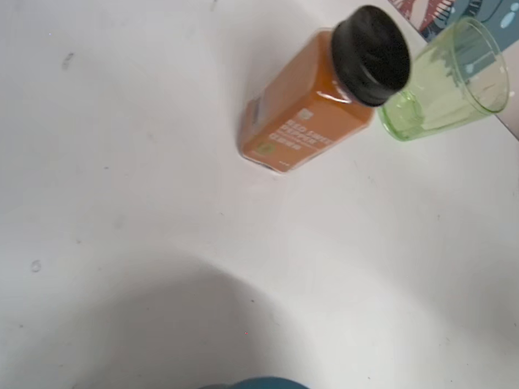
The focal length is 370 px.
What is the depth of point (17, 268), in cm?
18.4
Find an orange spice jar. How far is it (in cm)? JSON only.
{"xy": [349, 69], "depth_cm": 17.8}
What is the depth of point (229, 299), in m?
0.238
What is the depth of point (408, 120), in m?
0.320
